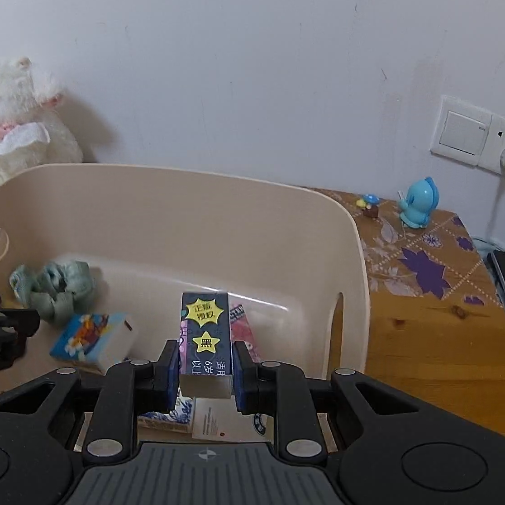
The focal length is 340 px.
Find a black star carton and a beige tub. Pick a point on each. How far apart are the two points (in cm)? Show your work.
Black star carton: at (204, 312), depth ≈ 15.0 cm
Beige tub: at (157, 235), depth ≈ 29.9 cm
Difference across the image ≈ 6.8 cm
Depth difference = 29.9 - 15.0 = 14.9 cm
Total distance = √(difference across the image² + depth difference²) = √(6.8² + 14.9²) = 16.4 cm
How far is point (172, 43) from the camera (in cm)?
35.7
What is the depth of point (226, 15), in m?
0.321
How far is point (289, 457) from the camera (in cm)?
5.6
